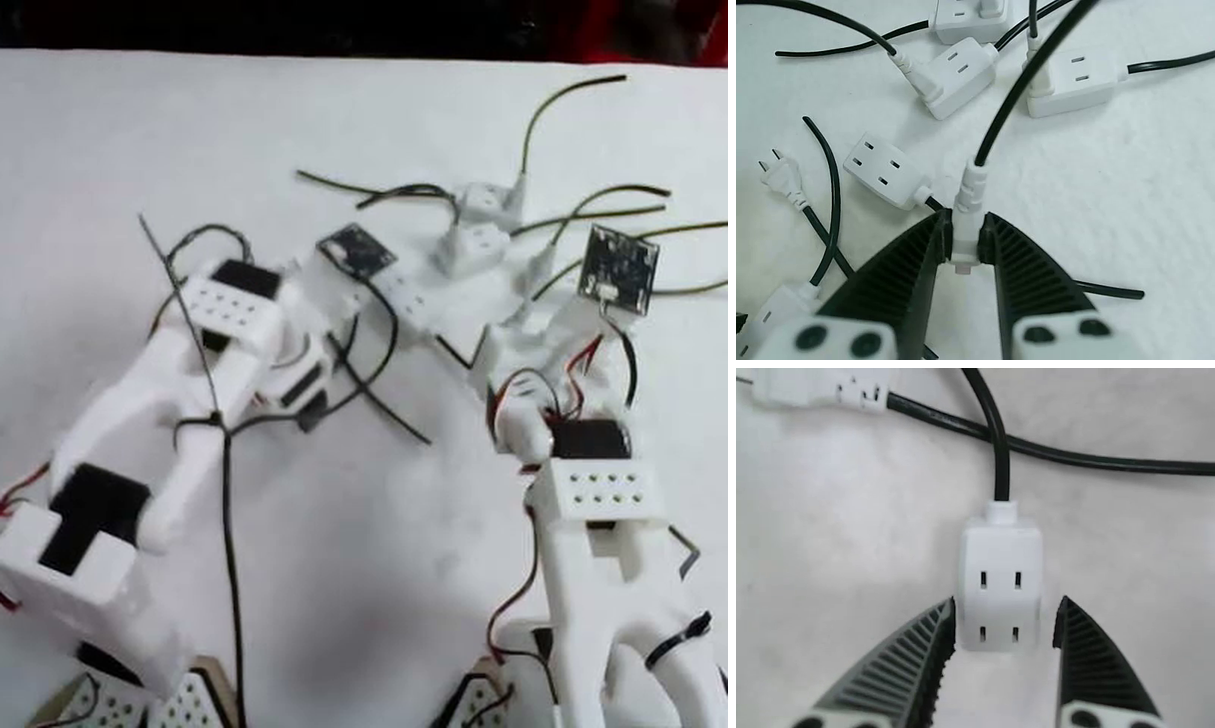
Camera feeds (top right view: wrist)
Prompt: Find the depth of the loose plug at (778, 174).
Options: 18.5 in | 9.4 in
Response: 9.4 in

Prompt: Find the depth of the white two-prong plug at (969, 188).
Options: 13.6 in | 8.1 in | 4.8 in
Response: 4.8 in

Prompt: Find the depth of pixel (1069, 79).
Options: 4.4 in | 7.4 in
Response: 7.4 in

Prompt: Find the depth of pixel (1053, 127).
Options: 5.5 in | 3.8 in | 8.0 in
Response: 8.0 in

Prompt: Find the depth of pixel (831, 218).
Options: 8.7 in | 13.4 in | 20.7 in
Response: 8.7 in

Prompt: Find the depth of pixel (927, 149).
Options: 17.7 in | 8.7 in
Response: 8.7 in

